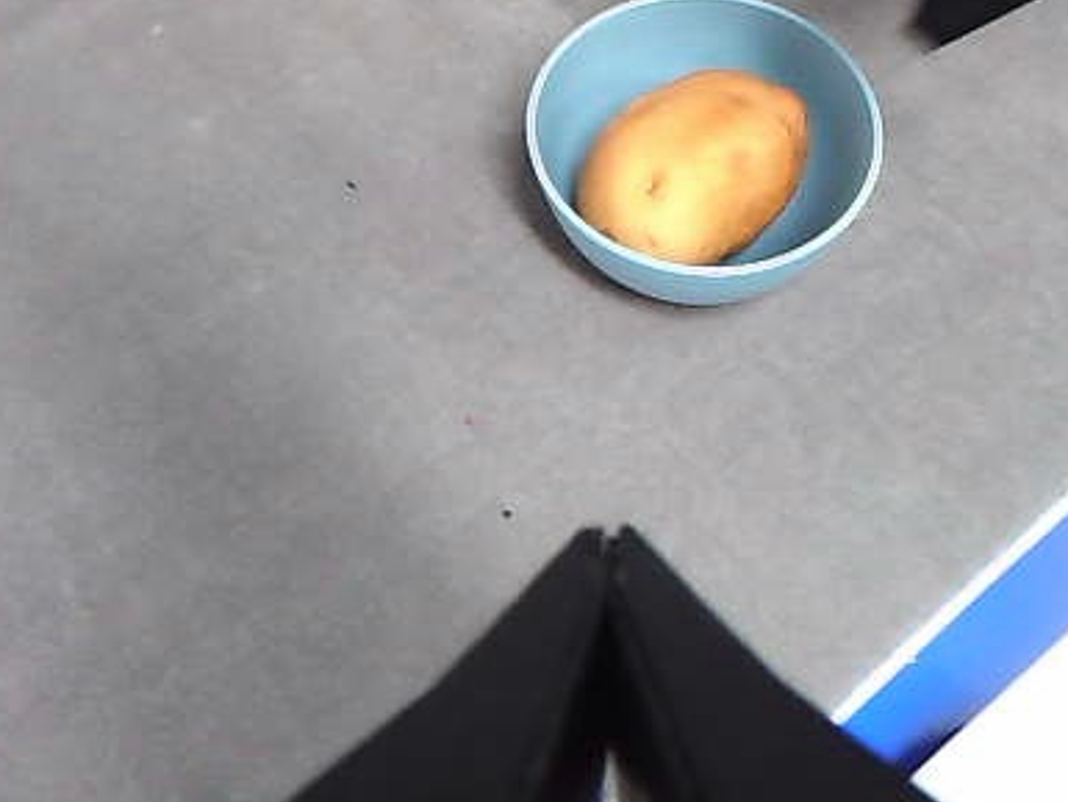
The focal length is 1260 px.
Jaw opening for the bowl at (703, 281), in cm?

It's about 12.0 cm across.

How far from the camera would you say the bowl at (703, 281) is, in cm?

41.3 cm or so.

